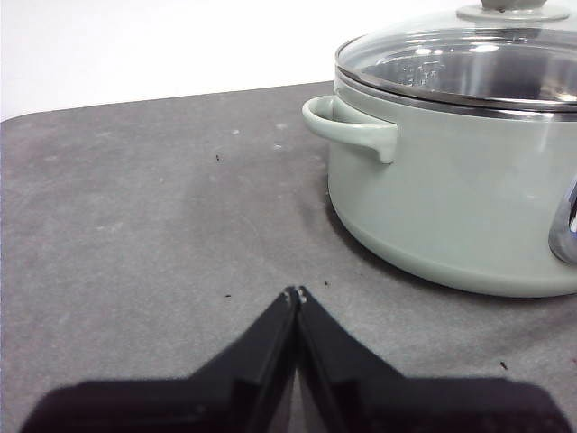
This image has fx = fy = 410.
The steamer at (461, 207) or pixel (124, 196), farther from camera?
pixel (124, 196)
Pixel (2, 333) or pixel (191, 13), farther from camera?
pixel (191, 13)
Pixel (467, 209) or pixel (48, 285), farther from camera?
pixel (48, 285)
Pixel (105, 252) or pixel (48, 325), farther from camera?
pixel (105, 252)
